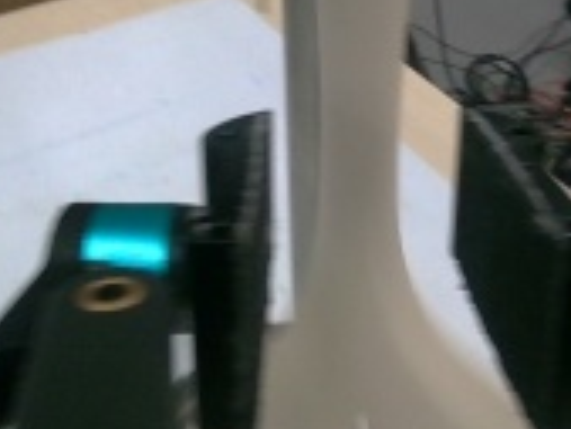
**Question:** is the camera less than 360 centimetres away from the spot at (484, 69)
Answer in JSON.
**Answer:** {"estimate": true}

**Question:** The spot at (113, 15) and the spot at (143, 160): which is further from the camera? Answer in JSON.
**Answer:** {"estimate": "spot at (113, 15)"}

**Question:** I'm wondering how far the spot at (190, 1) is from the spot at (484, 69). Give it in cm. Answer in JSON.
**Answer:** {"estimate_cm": 115.0}

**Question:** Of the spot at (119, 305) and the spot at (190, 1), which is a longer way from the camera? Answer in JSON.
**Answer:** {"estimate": "spot at (190, 1)"}

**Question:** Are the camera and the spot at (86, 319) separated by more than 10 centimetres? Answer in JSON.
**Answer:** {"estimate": false}

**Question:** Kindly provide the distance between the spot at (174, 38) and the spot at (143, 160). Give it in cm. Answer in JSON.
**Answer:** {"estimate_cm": 15.0}

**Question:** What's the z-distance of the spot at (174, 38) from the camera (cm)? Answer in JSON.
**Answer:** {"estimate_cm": 57.6}

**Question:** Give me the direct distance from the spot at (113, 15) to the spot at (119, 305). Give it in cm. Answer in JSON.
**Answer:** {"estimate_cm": 60.7}

